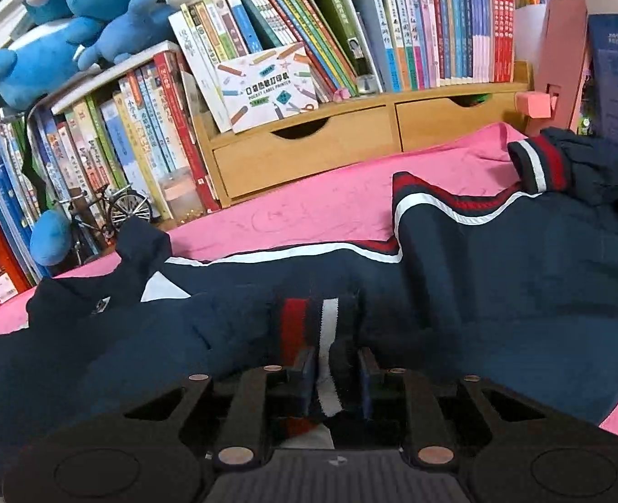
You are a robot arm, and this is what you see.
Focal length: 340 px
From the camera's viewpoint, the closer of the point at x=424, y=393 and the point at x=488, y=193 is the point at x=424, y=393.
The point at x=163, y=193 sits 42.3 cm from the camera.
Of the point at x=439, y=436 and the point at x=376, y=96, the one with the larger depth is the point at x=376, y=96.
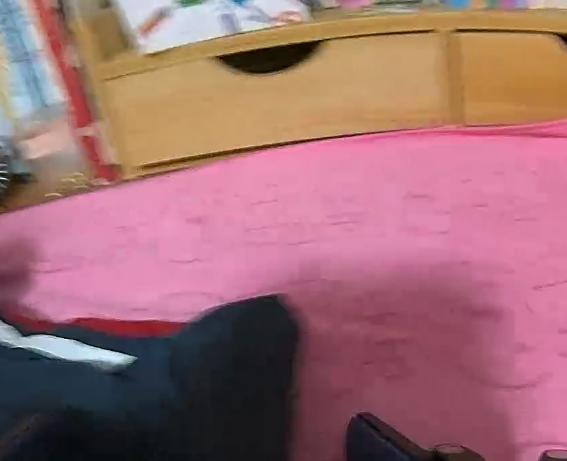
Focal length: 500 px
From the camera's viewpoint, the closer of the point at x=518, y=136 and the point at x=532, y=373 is the point at x=532, y=373.
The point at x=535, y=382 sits 15.9 cm from the camera.
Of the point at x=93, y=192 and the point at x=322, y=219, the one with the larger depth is the point at x=93, y=192.
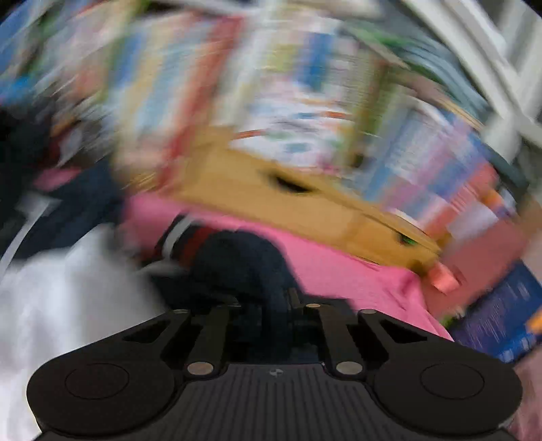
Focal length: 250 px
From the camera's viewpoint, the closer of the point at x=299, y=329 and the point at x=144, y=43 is the point at x=299, y=329.
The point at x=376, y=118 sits 31.2 cm from the camera.
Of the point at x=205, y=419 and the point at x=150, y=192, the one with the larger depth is the point at x=150, y=192.
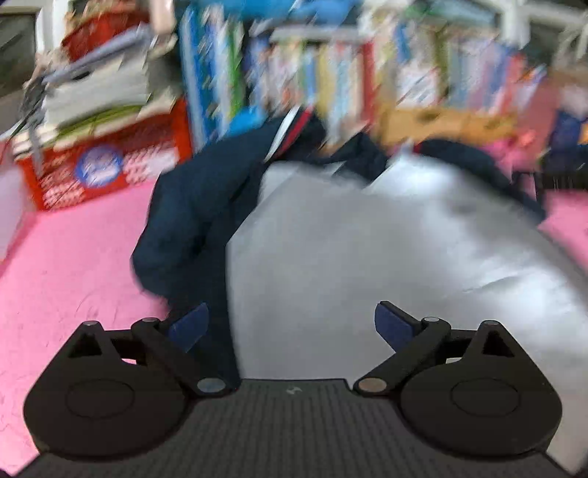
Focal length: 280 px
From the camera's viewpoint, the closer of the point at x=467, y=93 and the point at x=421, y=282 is the point at x=421, y=282.
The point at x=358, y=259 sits 24.8 cm from the camera.
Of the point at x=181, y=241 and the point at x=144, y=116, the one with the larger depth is the point at x=144, y=116.
